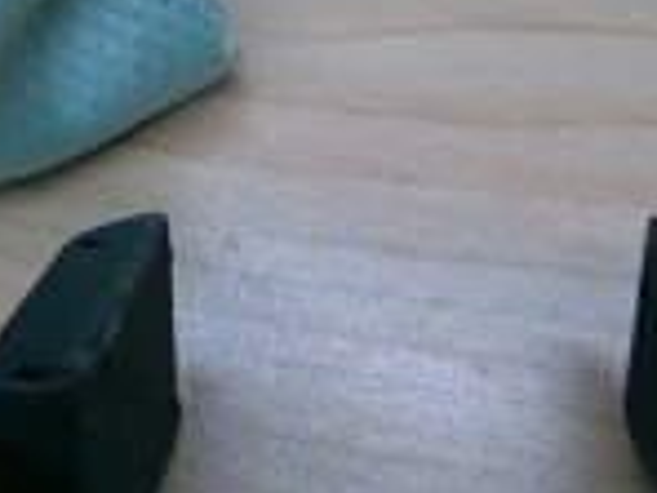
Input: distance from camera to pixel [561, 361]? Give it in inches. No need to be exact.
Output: ~4 in
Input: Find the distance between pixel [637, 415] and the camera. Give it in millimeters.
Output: ~104 mm
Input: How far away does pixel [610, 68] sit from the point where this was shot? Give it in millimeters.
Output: ~133 mm
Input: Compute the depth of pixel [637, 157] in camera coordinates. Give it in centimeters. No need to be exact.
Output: ~13 cm
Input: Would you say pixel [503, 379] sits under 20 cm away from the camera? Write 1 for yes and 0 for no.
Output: 1
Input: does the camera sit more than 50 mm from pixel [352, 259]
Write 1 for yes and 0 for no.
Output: 1
